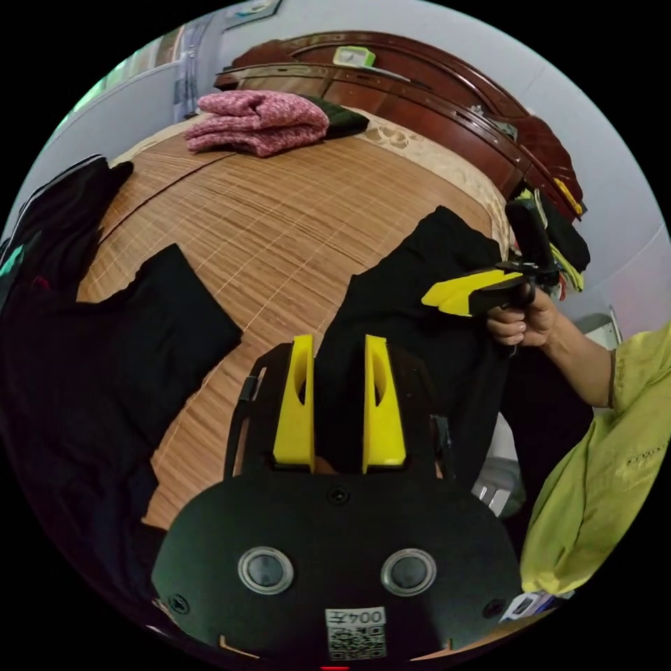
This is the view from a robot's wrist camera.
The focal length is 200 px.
From where this photo was taken, how far away is pixel (207,435)? Reply in plain English. -> The camera sees pixel (207,435) at a depth of 6.4 in.
Please tell me the depth of pixel (326,222) as seen from the camera. Reply in plain English. -> Pixel (326,222) is at a depth of 11.5 in.
I'm trying to figure out if pixel (378,228) or pixel (207,370) is closer to the camera. Which? Reply in plain English. -> Checking pixel (378,228) against pixel (207,370), the one with less depth is pixel (207,370).
In this image, which is closer: pixel (348,416) or pixel (275,313)? Reply in plain English. -> Between pixel (348,416) and pixel (275,313), the one closer to the camera is pixel (348,416).
how far is it pixel (275,313) to pixel (348,416)
Reply in plain English. -> Measured in 3D, the distance from pixel (275,313) to pixel (348,416) is 5.5 in.
Estimate the real-world distance between pixel (207,370) and pixel (340,312). Reply in plain English. -> Pixel (340,312) lies at a distance from pixel (207,370) of about 6.2 in.
